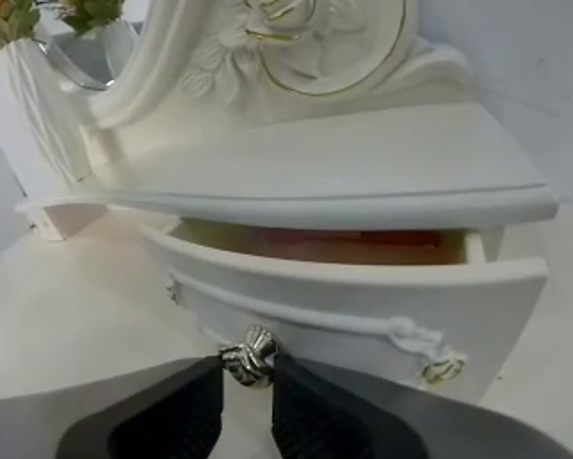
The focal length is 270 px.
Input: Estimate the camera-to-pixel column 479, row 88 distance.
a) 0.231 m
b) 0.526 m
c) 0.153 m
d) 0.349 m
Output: c) 0.153 m
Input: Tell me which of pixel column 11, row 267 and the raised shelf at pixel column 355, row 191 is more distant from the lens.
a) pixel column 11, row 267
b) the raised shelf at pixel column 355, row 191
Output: a) pixel column 11, row 267
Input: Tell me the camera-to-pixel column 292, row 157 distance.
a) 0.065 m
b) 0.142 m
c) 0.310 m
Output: b) 0.142 m
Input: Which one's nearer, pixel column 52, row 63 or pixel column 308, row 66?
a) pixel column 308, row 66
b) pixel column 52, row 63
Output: a) pixel column 308, row 66
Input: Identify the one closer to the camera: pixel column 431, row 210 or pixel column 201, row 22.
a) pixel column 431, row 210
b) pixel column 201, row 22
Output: a) pixel column 431, row 210
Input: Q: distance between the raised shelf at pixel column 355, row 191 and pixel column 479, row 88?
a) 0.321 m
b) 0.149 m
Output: b) 0.149 m
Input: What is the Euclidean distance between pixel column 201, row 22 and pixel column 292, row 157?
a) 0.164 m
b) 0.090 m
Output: a) 0.164 m
